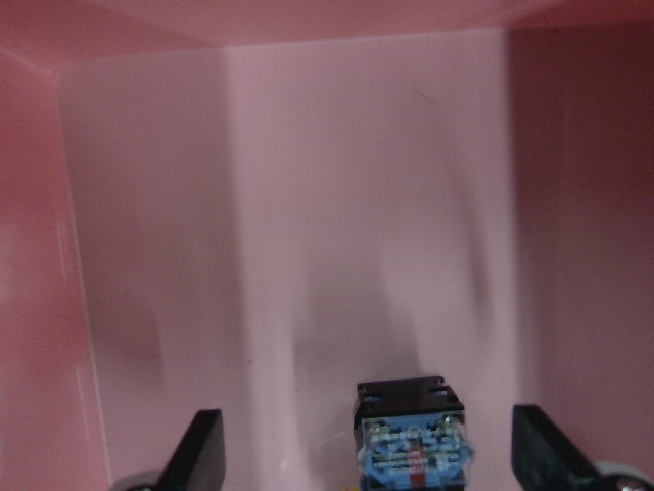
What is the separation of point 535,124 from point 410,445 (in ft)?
0.380

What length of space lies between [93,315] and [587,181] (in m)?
0.184

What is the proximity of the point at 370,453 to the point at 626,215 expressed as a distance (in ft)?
0.400

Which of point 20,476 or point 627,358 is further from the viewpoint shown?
point 627,358

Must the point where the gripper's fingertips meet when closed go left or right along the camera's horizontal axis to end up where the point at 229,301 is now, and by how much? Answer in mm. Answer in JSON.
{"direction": "left", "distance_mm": 48}

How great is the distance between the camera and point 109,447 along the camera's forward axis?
0.589 feet

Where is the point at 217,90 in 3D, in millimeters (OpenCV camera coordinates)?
(-38, -54, 164)

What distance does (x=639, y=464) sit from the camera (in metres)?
0.180

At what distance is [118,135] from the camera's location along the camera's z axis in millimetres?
165

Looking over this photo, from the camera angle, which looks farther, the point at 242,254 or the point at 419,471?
the point at 242,254

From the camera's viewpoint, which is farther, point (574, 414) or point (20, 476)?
point (574, 414)

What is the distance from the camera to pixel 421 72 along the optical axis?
0.535 feet

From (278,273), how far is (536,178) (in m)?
0.098

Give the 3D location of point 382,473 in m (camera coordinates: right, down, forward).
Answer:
(0.017, 0.071, 0.150)

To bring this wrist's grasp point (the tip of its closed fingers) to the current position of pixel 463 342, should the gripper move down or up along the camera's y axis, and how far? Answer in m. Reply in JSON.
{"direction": "up", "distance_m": 0.023}

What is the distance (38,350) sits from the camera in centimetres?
15.4

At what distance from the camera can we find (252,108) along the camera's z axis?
0.165m

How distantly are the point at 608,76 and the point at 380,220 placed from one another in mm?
92

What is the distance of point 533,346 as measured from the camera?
0.174m

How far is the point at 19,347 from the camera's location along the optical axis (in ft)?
0.478

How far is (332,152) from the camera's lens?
166 millimetres

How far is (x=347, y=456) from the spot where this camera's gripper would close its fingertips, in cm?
2.9

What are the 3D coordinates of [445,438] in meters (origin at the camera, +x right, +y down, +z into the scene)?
(0.037, 0.060, 0.149)

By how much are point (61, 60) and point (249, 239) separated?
8.8 centimetres

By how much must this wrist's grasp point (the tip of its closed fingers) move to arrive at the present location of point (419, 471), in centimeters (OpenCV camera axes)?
(1.6, 1.2, -1.2)
